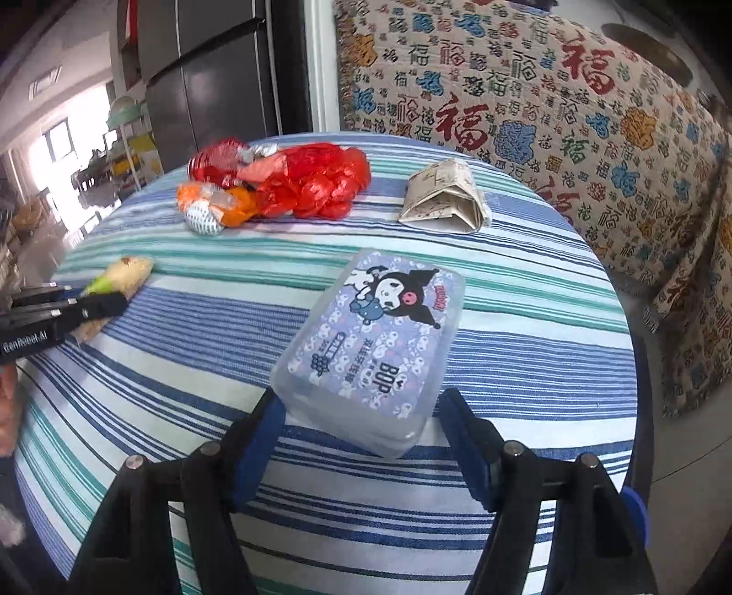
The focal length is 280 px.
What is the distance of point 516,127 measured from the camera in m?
0.460

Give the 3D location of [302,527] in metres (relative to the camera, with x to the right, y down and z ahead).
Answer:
(-0.025, 0.093, 0.096)

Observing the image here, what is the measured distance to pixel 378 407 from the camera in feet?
0.343

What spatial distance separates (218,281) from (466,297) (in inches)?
7.21

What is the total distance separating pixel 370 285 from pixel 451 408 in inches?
2.84

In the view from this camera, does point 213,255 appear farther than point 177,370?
Yes

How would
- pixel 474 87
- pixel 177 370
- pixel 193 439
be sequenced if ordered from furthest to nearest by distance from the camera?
1. pixel 474 87
2. pixel 177 370
3. pixel 193 439

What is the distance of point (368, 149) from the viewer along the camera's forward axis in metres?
0.399

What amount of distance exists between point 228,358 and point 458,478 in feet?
0.461

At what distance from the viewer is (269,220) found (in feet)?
0.826

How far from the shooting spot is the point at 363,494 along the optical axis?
0.107m

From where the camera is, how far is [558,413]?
0.416 feet

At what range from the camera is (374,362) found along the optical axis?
115mm

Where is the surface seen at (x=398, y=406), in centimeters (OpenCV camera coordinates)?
(1.5, 3.5, 10.5)

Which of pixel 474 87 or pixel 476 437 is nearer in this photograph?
pixel 476 437

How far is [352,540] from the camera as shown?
93mm

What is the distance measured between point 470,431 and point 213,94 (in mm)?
1172

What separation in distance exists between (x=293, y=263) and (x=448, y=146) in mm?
600

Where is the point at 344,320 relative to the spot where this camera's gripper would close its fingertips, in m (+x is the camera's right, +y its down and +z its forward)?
(-0.009, -0.034, 0.000)

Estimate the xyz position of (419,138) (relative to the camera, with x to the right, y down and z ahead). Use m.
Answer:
(0.151, -0.451, 0.603)

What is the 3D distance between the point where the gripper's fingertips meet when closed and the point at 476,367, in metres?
0.068

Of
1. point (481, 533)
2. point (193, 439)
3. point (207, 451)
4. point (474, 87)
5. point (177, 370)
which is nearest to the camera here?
point (207, 451)

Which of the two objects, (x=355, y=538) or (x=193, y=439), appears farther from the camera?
(x=193, y=439)

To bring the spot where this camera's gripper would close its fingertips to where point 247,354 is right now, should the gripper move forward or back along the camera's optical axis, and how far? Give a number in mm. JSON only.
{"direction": "forward", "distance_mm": 26}

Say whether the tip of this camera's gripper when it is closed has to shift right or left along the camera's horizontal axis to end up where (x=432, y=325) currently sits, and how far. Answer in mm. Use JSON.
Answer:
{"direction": "right", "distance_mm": 32}

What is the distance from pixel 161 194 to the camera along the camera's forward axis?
0.337 m

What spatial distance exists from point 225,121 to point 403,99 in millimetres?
659
